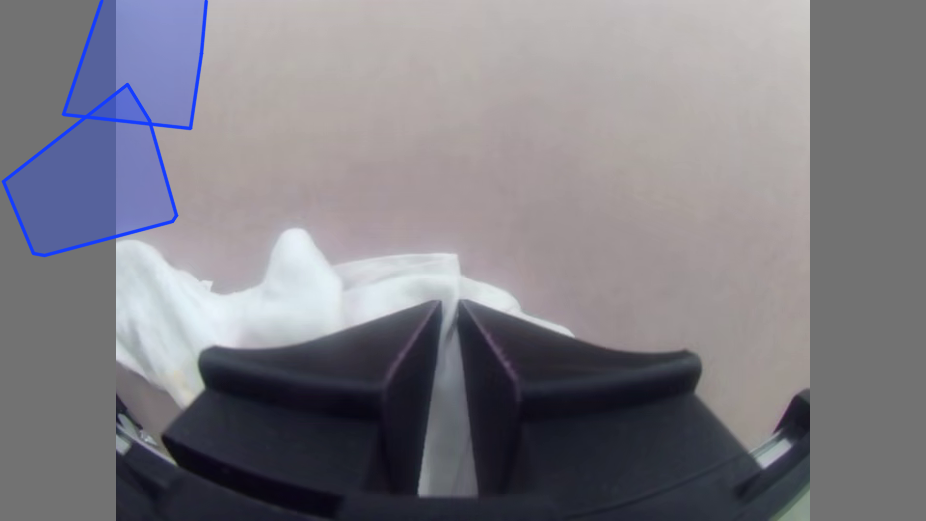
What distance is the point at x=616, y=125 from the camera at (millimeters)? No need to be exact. Close to 118 millimeters.
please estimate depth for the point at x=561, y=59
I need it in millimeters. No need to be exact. The point at x=561, y=59 sits about 115 millimeters away.
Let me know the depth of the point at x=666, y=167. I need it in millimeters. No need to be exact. 117 millimeters or so.
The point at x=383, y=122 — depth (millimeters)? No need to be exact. The point at x=383, y=122 sits about 133 millimeters away.
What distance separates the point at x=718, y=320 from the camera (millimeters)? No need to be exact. It's 125 millimeters away.
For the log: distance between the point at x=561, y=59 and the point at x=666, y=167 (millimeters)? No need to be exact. Estimated: 64 millimeters.
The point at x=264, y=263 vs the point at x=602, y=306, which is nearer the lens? Pretty sure it's the point at x=602, y=306.
